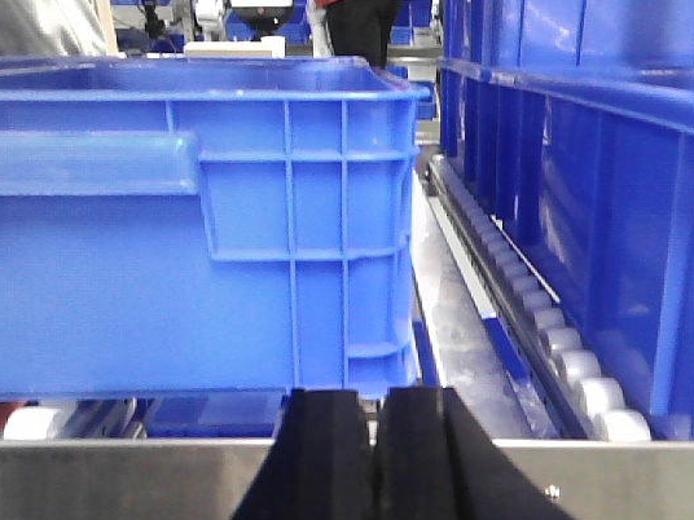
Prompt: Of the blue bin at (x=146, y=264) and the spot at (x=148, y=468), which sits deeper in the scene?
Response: The blue bin at (x=146, y=264).

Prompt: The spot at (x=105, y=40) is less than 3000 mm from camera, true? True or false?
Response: True.

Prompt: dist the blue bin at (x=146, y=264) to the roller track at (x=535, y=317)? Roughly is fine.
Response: Around 282 mm.

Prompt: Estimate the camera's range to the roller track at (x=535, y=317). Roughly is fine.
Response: Around 465 mm.

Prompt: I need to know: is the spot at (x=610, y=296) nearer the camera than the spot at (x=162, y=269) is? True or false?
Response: False.

